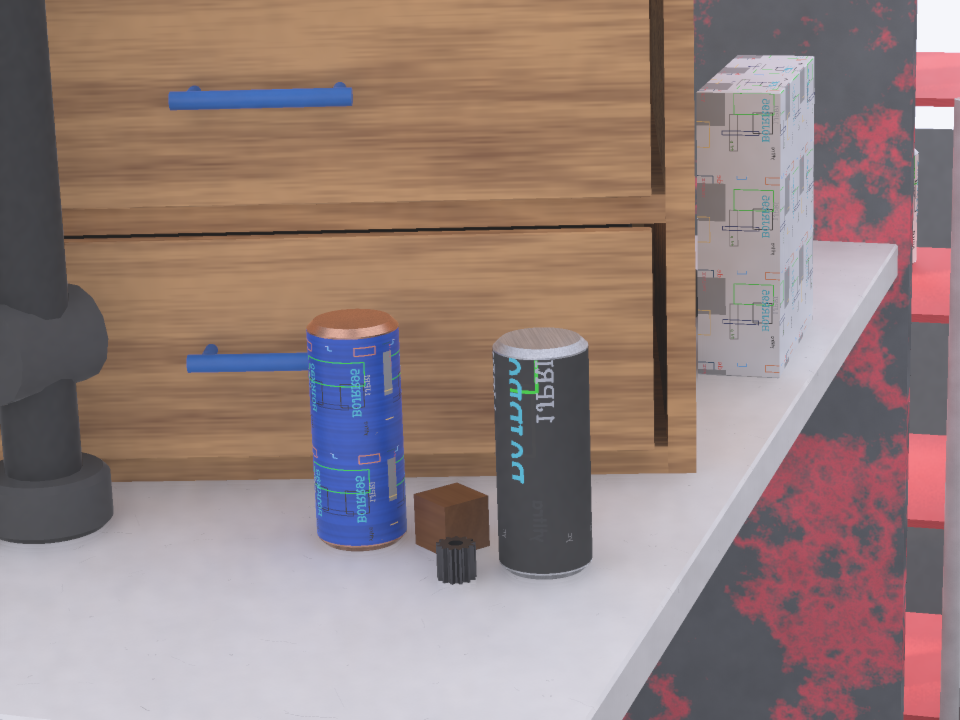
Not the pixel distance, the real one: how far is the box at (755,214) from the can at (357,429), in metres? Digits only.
0.42
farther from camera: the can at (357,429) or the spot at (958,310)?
spot at (958,310)
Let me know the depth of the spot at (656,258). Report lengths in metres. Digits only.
1.71
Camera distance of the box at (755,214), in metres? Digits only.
1.67
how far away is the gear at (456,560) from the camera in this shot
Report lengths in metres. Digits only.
1.33
